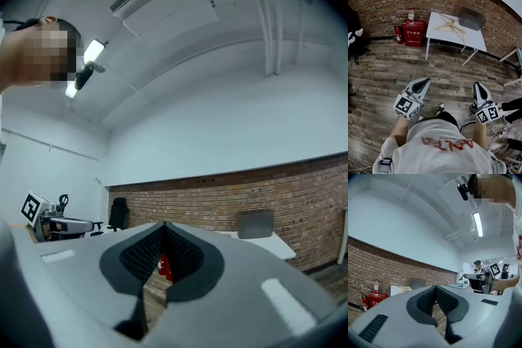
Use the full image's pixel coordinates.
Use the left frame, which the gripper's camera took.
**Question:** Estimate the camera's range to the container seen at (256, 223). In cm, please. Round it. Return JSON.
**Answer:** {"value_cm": 75}

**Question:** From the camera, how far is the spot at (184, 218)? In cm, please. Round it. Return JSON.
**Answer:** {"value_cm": 134}

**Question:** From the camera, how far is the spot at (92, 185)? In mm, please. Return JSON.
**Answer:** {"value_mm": 2139}

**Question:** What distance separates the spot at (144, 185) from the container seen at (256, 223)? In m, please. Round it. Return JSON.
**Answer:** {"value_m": 1.67}

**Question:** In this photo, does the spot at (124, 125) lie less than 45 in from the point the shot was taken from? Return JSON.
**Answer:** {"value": false}

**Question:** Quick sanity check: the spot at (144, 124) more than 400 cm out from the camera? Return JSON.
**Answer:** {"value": false}

